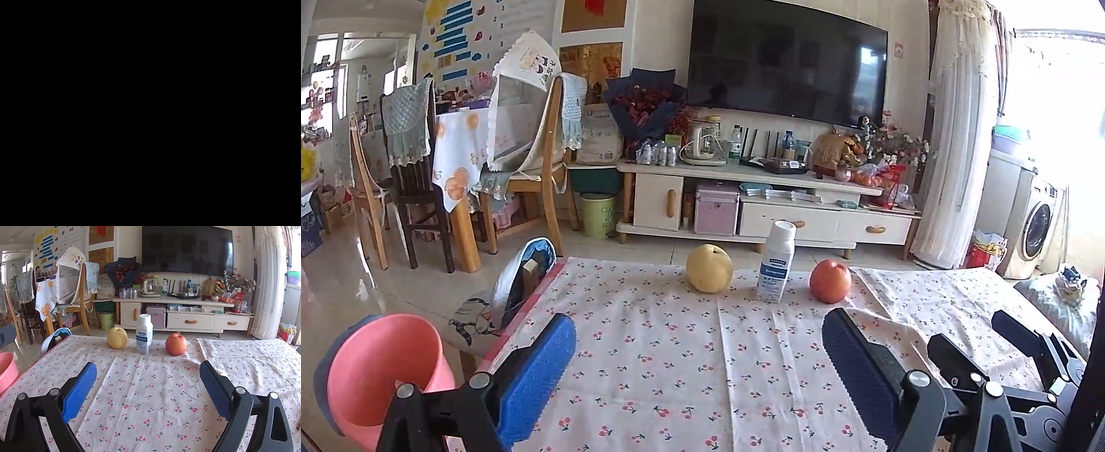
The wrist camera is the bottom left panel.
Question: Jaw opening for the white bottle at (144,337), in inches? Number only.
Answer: 2.2

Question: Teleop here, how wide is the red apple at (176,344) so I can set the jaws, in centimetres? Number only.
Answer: 7.6

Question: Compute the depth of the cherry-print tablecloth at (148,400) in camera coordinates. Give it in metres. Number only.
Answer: 0.283

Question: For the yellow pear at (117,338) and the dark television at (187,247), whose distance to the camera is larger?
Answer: dark television

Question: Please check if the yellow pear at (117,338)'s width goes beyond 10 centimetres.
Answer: No.

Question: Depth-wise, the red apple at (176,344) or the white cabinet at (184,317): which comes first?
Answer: red apple

